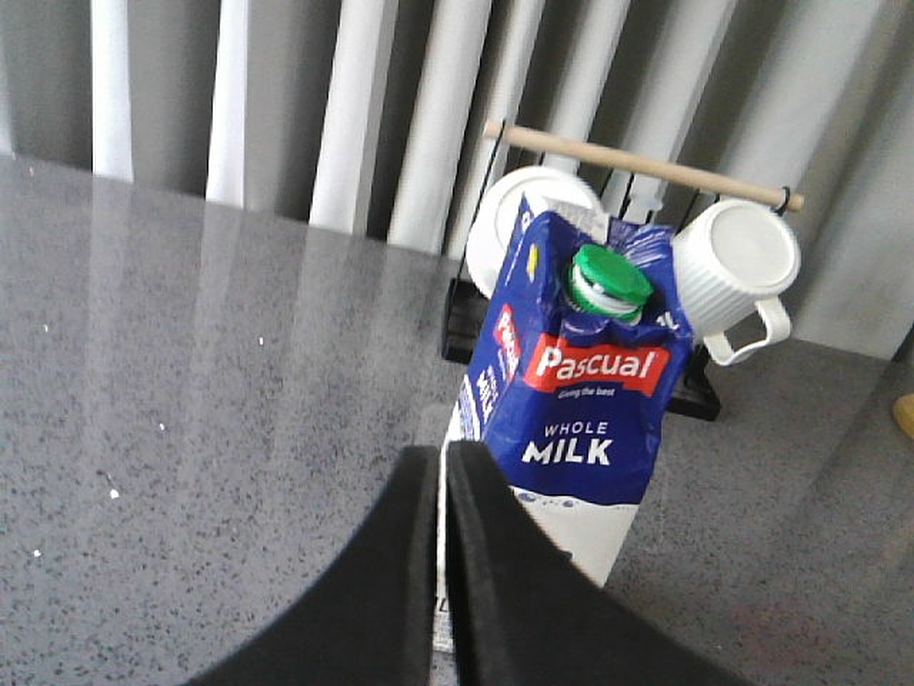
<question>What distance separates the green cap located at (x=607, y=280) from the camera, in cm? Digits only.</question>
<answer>24.2</answer>
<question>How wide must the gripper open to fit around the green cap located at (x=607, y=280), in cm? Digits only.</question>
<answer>2.9</answer>
